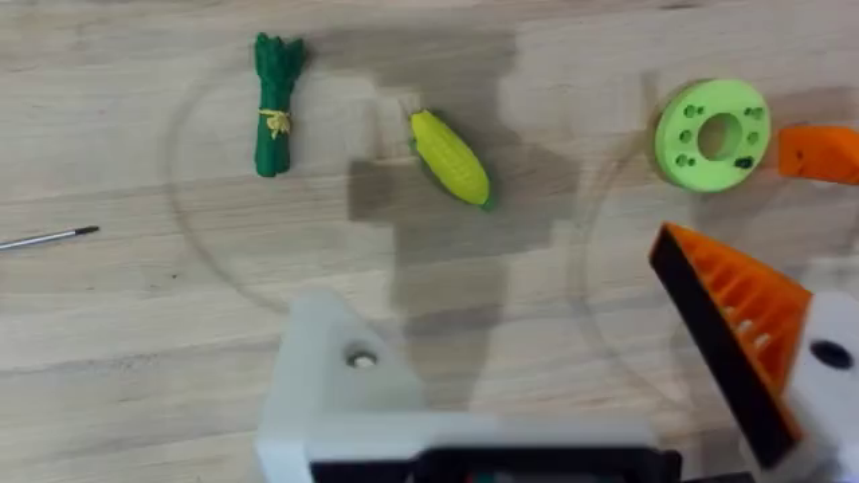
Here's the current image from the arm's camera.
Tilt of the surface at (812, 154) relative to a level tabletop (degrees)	83°
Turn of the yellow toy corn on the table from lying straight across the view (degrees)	45°
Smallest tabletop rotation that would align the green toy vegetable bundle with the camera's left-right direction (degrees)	86°
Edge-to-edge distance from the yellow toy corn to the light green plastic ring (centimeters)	14.4 cm
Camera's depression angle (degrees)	80°
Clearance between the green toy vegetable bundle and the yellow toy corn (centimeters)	8.9 cm
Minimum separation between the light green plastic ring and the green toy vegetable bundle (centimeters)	28.6 cm
